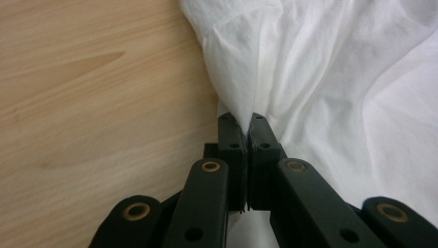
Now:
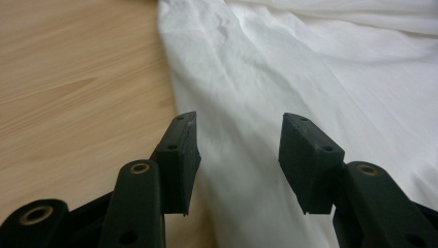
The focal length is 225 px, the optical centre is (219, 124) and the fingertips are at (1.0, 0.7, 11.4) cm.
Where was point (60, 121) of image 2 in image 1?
[77, 112]
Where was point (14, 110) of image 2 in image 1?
[15, 90]
